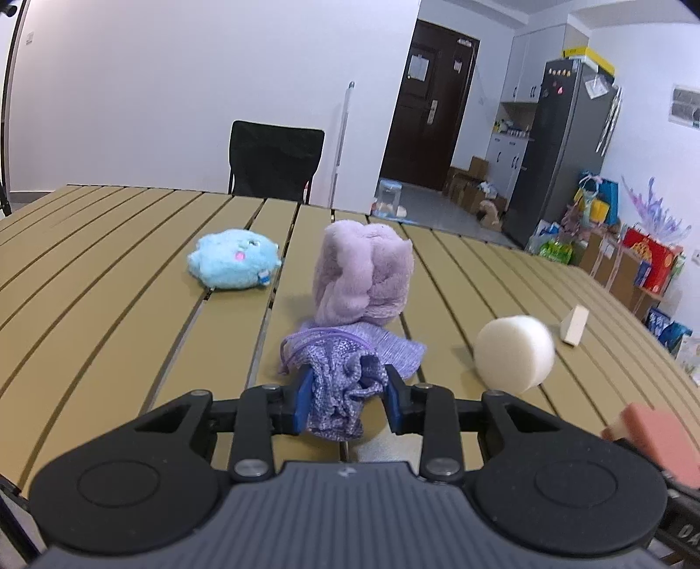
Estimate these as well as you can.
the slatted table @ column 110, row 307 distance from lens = 8.7 inches
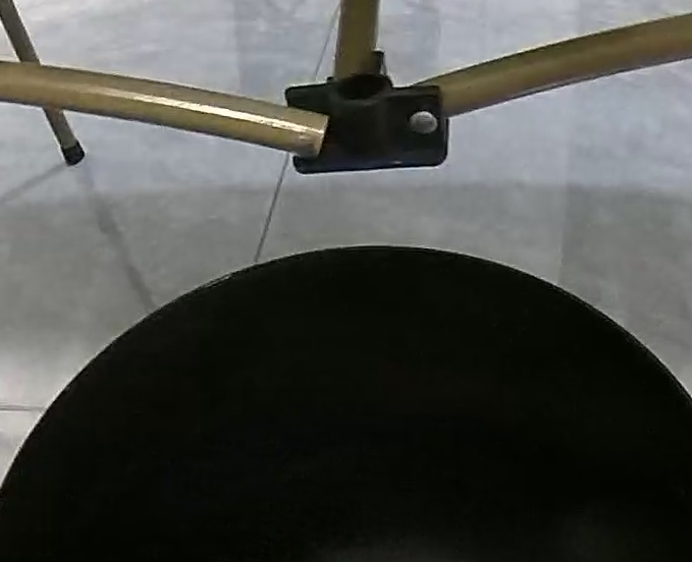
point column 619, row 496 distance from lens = 9.5 inches
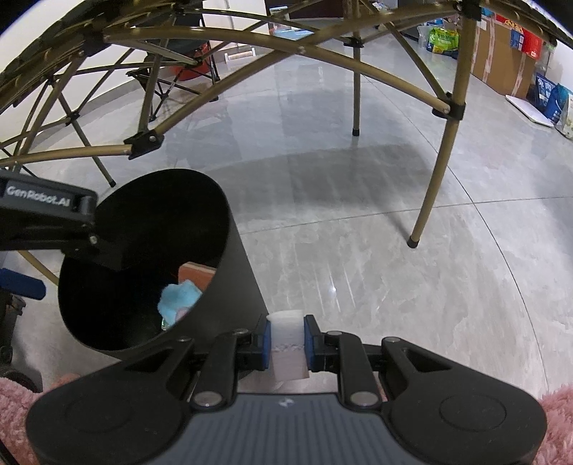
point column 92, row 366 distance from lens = 16.6 inches
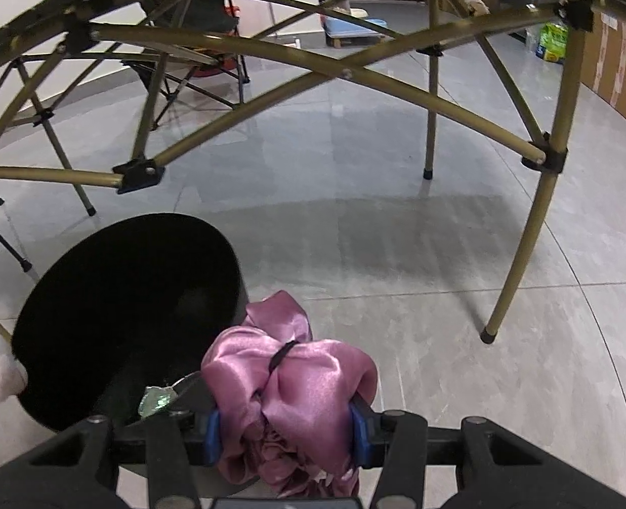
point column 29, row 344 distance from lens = 10.2 inches
